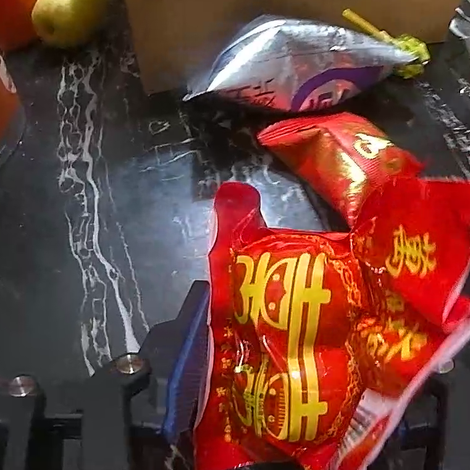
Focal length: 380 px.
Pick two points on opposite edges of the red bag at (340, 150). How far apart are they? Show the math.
Real size ≈ 4.0 cm
Edges: (310, 184), (368, 121)
Size in pixels = √((368 - 310)² + (184 - 121)²) = 86 px
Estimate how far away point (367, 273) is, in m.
0.094
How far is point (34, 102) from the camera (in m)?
0.204
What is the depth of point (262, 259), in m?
0.100
